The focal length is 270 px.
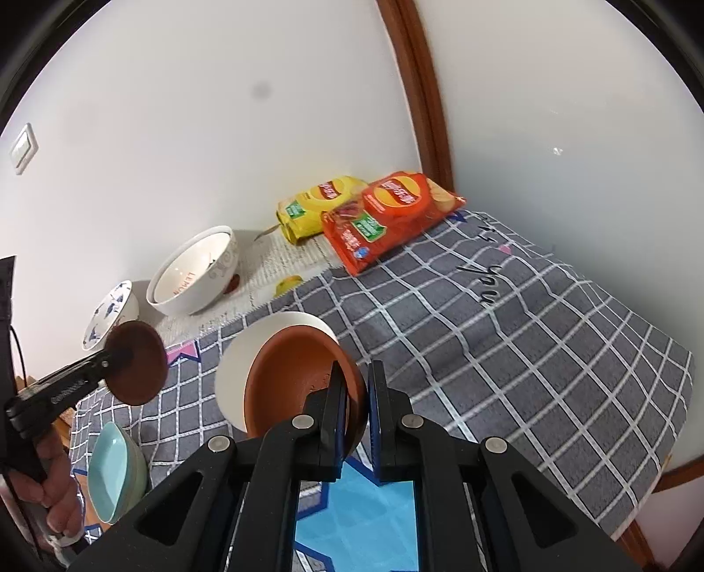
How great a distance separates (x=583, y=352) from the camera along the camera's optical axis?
19.0 centimetres

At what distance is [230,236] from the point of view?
397 mm

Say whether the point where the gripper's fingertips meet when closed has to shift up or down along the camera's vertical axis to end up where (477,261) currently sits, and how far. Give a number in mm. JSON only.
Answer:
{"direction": "up", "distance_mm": 84}

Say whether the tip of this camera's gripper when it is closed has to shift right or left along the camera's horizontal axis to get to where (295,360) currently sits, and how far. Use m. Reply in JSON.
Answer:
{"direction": "left", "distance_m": 0.032}

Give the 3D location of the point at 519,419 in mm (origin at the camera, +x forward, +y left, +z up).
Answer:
(182, -136, -100)

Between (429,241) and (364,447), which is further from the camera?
(429,241)

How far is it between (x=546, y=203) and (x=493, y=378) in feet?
1.09

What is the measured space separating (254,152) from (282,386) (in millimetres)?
469

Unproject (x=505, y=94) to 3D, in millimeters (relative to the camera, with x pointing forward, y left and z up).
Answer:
(290, -236, 327)

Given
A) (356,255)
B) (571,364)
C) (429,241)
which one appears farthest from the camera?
(429,241)

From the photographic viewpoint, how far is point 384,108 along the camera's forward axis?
1.528 ft

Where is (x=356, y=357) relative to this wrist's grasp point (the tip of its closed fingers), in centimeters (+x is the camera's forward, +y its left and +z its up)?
(14.3, 0.3, -2.2)

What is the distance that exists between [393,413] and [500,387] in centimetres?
17.1

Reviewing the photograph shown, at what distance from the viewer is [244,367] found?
0.25 m

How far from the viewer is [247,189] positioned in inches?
18.49

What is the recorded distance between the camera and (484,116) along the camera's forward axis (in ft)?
1.19

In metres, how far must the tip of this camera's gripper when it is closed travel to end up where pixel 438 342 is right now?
0.13

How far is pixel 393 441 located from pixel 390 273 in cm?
28.6

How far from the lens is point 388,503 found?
169 millimetres

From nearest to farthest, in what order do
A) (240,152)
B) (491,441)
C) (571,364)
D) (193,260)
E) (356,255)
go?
(491,441), (571,364), (356,255), (240,152), (193,260)

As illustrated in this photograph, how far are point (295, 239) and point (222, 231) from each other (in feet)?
0.50

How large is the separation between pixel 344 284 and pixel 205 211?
1.135ft

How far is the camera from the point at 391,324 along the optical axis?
11.13 inches

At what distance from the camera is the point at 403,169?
1.878 feet

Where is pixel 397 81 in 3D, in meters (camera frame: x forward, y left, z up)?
(0.431, -0.083, 0.463)

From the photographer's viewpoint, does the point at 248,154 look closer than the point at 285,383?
No

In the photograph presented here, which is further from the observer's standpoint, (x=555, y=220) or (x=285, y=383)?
(x=555, y=220)
